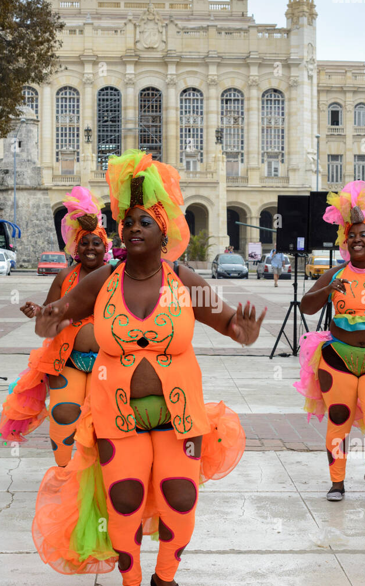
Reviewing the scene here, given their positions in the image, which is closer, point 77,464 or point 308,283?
point 77,464

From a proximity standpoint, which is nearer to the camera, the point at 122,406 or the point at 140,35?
the point at 122,406

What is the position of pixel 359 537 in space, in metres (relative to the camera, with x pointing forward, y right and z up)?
(4.73, 0.98, -1.35)

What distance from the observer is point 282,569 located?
425 cm

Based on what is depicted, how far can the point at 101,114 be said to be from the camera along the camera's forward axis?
7411 centimetres

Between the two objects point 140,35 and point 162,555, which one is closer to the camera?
point 162,555

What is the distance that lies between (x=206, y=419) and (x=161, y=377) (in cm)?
31

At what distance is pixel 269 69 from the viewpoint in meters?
75.0

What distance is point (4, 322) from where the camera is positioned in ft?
54.9

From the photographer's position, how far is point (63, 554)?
3740 mm

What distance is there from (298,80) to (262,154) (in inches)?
272

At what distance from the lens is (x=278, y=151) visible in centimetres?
7561

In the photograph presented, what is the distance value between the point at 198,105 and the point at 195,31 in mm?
6243

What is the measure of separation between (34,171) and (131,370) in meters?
44.8

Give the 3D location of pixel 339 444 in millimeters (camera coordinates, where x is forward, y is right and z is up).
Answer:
(5463, 996, -958)

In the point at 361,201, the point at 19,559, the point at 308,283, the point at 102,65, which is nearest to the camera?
the point at 19,559

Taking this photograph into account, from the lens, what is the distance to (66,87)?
73.7 metres

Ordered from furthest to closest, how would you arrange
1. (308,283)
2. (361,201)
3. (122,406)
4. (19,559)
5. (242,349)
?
(308,283) → (242,349) → (361,201) → (19,559) → (122,406)

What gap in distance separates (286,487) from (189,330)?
2.37 m

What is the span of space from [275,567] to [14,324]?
12641 mm

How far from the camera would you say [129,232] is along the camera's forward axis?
3737mm

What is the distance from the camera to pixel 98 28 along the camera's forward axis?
7419cm

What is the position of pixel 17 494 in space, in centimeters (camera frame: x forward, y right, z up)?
(550, -105, -128)
